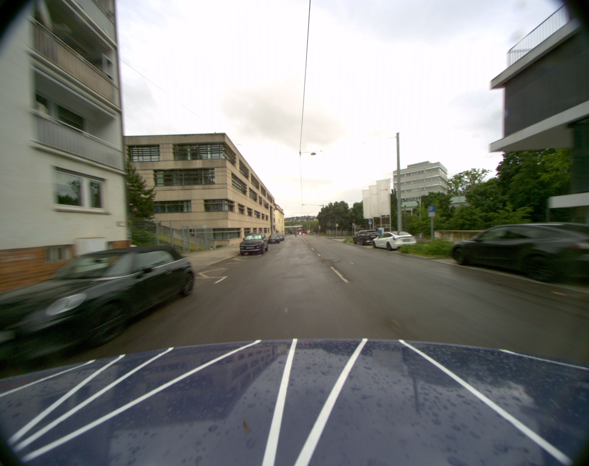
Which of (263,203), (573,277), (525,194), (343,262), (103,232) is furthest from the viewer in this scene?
(263,203)

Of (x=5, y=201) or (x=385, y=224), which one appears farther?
(x=385, y=224)

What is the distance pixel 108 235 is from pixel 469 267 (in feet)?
48.2

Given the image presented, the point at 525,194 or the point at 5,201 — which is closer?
the point at 5,201

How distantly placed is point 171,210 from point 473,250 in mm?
34395

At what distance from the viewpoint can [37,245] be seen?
243 inches

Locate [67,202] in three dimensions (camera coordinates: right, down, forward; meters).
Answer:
(-10.03, -1.44, 9.11)

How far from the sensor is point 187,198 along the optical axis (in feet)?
98.1

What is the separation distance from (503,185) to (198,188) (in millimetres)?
69795

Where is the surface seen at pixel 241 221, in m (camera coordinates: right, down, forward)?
(-9.56, -2.47, 36.35)

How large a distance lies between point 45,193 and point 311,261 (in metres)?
10.6

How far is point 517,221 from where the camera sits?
88.1ft

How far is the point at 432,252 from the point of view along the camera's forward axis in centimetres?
1114

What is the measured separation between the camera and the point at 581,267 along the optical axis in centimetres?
485

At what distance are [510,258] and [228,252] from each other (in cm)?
1832

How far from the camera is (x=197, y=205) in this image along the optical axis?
98.1ft

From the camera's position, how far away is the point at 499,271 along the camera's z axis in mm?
7469

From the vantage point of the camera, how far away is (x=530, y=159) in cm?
3852

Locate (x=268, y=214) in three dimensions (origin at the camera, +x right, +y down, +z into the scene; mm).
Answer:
(-9394, -7245, 70225)

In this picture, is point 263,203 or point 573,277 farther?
point 263,203

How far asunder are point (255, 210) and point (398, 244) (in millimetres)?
38738

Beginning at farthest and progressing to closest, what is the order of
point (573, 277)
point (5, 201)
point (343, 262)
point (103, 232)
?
point (343, 262) > point (103, 232) > point (5, 201) > point (573, 277)

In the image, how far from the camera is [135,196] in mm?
15576
